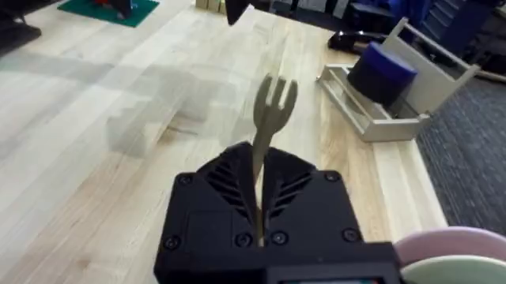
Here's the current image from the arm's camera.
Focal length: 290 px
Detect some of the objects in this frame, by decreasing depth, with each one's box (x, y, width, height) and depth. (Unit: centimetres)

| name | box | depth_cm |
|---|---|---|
| beige wooden caddy | [317, 18, 162, 124] | 47.8 |
| pink bowl | [395, 226, 111, 41] | 23.5 |

